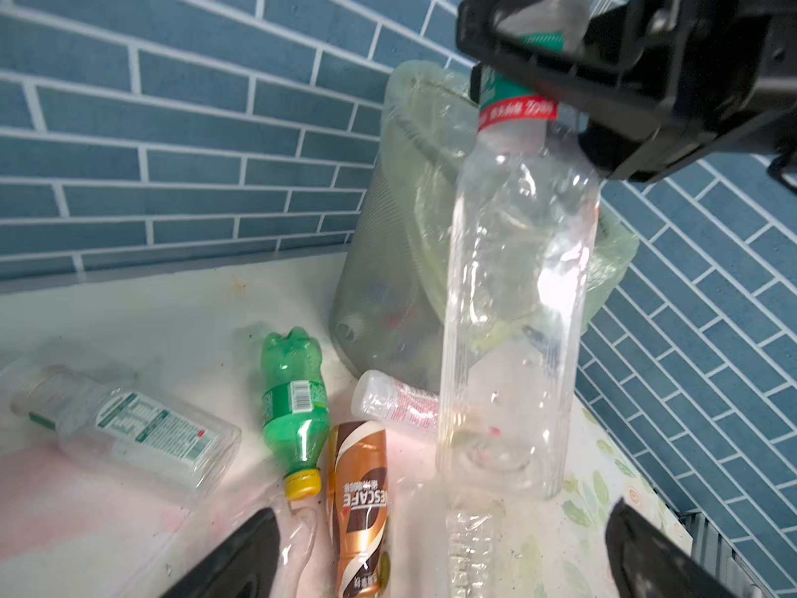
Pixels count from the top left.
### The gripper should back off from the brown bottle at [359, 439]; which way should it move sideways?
Right.

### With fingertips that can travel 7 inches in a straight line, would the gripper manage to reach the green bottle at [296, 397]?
No.

